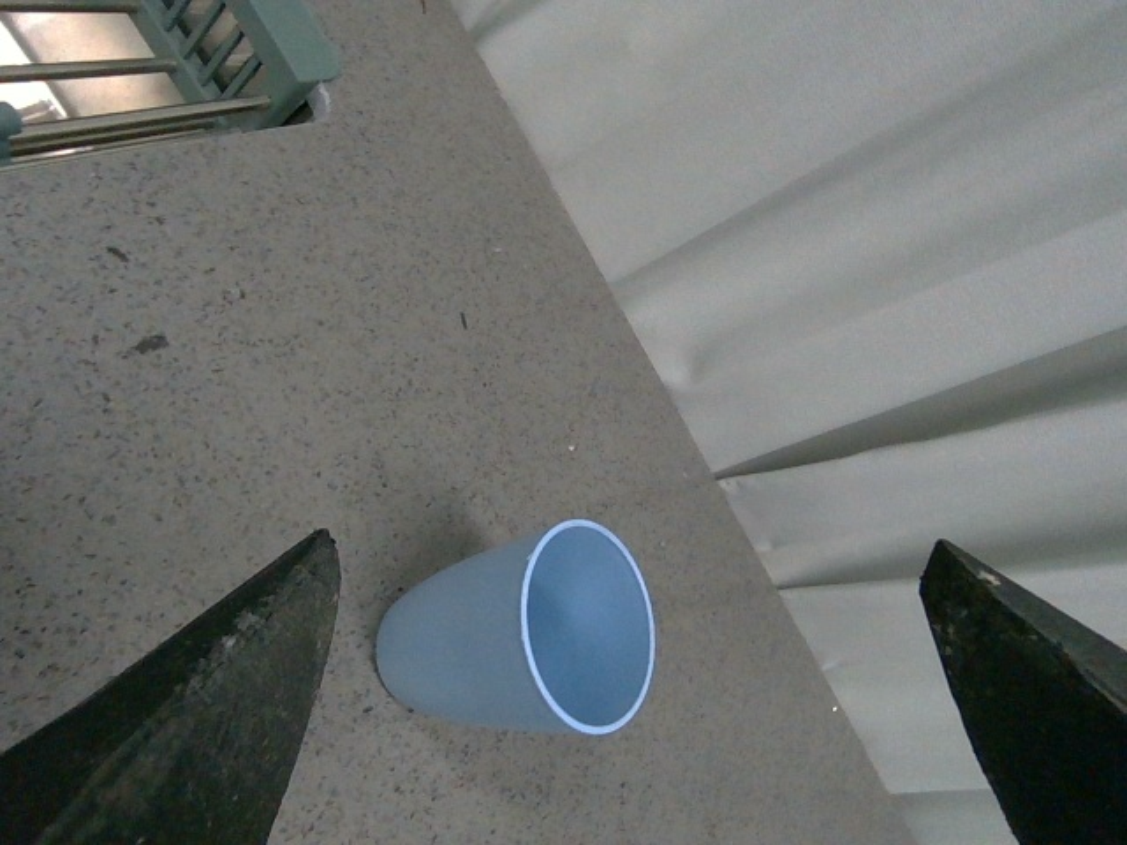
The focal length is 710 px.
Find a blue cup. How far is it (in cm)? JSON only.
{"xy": [518, 661], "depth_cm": 23.7}
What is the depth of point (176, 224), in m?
0.297
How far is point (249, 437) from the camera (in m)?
0.292
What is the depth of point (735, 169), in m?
0.488
